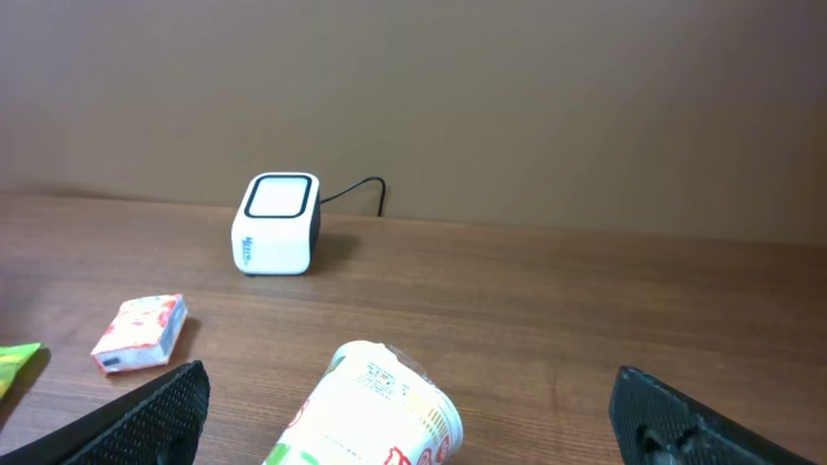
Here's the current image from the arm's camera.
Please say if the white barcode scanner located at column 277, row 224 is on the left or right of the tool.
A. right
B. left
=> B
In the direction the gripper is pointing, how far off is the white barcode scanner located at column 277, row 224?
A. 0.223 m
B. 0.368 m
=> B
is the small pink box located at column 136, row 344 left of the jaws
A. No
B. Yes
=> B
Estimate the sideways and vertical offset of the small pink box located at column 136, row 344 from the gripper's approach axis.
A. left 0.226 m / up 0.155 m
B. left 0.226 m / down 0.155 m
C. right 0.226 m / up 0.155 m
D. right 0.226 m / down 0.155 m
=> B
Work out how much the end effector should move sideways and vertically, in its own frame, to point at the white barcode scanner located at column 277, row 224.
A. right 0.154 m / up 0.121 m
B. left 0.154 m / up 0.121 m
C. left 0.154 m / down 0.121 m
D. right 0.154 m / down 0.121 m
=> C
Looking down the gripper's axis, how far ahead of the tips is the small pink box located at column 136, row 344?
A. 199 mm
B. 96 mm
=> A
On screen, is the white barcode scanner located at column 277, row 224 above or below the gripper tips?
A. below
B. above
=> B
